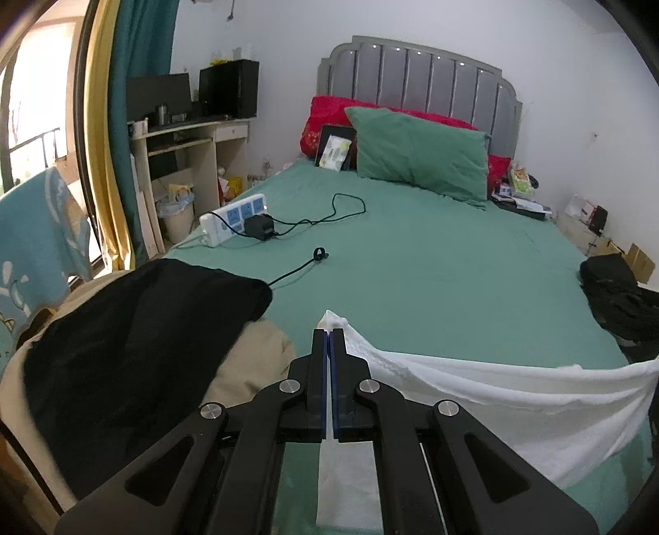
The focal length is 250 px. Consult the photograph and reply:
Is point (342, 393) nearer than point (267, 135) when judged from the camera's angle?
Yes

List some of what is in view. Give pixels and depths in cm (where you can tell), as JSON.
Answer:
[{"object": "white garment", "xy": [473, 387]}, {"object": "headboard", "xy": [416, 74], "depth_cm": 118.8}, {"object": "green bed", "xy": [432, 267], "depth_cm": 50.5}]

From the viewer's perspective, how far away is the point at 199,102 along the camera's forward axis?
1.287 m

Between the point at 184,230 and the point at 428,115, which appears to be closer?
the point at 428,115

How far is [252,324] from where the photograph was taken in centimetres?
26.5

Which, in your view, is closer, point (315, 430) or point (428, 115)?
point (315, 430)

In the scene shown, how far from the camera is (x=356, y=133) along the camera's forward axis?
41.65 inches

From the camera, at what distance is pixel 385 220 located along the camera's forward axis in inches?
27.14

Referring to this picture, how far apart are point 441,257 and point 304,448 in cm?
48.9

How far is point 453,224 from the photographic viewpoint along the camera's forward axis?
72.2 centimetres

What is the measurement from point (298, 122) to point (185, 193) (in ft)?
2.955

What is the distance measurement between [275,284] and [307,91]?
5.190 ft

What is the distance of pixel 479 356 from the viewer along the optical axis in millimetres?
313

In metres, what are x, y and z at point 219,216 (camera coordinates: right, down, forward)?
(-0.222, -0.111, 0.491)

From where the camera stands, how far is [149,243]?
1148 millimetres

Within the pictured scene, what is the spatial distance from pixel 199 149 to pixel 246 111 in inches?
15.24

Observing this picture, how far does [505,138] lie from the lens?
1252 millimetres

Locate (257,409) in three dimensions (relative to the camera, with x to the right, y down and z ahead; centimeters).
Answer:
(-2.0, 4.2, 6.6)
